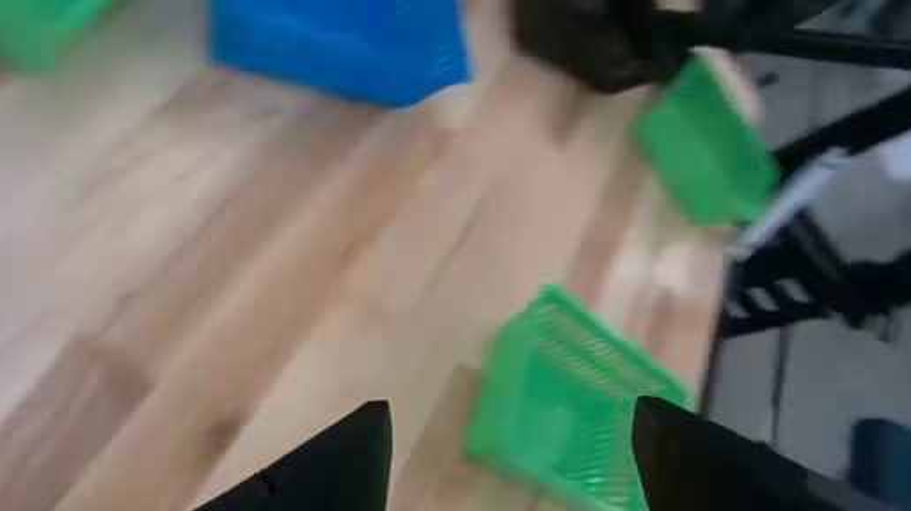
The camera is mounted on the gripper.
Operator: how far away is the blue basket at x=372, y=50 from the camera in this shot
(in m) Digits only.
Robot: 0.322
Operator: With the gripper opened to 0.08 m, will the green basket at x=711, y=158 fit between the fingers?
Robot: no
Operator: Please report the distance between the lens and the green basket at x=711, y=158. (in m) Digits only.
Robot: 0.567
